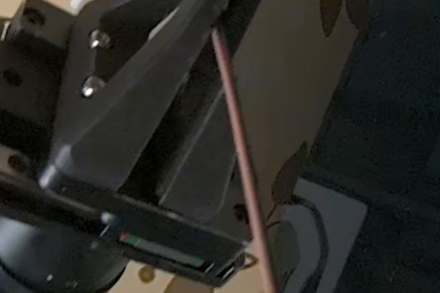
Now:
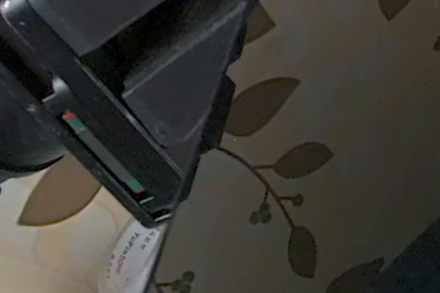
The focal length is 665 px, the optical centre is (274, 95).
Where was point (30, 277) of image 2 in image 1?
out of view
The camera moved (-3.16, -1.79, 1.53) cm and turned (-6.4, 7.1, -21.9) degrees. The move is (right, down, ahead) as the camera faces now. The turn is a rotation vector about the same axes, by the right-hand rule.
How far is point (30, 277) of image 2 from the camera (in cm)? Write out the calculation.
Match in image 1: out of view, so can't triangulate
Depth by eye: about 71.2 cm
